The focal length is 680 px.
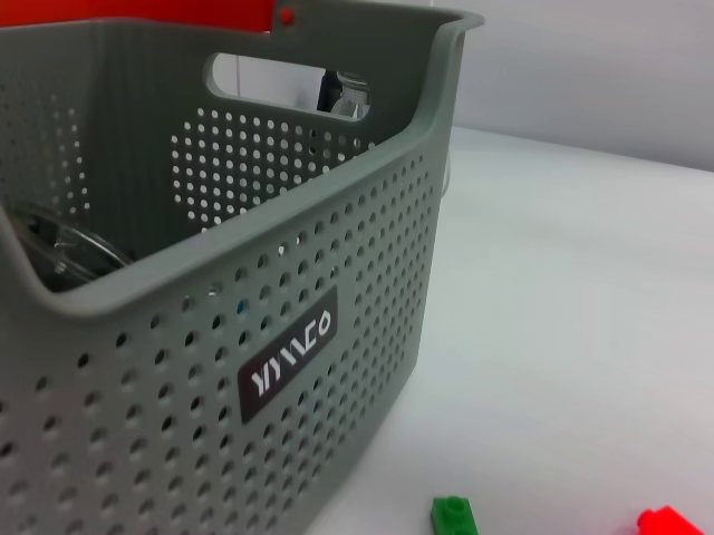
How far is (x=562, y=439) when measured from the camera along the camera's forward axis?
35.0 centimetres

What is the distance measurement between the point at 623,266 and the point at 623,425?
0.209 m

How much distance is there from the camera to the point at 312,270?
0.723 feet

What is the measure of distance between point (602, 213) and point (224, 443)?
1.747 ft

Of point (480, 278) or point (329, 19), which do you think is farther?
point (480, 278)

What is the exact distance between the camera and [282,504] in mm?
252

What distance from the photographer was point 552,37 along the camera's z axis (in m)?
0.835

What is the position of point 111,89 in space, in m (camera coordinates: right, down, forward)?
(-0.148, -0.113, 0.424)

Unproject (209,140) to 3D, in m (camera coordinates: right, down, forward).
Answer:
(-0.090, -0.084, 0.434)

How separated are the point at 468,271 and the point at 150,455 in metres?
0.380

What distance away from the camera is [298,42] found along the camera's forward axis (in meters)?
0.384

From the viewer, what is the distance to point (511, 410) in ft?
1.214

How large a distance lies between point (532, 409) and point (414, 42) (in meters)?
0.205

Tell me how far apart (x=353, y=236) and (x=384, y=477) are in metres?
0.135

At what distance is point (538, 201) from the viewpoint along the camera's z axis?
2.200 ft

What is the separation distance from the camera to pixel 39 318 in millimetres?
128

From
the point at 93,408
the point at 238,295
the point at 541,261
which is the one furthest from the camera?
the point at 541,261

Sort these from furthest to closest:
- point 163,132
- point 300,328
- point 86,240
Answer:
1. point 163,132
2. point 86,240
3. point 300,328

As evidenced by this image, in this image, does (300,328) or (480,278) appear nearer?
(300,328)

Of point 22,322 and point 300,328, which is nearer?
point 22,322

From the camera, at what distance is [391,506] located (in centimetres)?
30.4

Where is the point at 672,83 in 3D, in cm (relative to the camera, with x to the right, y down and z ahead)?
(37.7, -22.2, 80.3)
